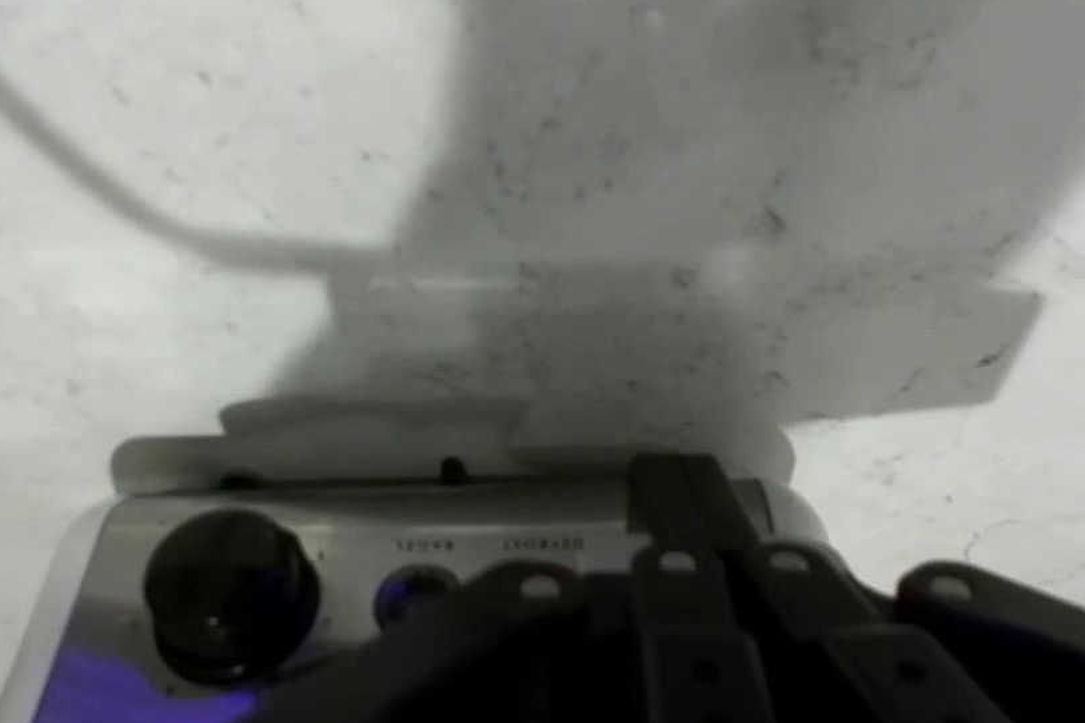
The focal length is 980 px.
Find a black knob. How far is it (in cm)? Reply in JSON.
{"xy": [230, 592], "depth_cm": 16.2}
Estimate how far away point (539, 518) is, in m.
0.185
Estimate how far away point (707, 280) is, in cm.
18.0
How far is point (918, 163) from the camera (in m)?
0.161
